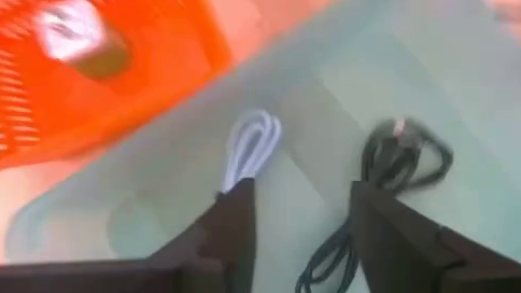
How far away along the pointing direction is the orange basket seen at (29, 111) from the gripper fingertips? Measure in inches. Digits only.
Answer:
4.8
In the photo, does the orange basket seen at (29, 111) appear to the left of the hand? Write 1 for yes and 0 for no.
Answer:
1
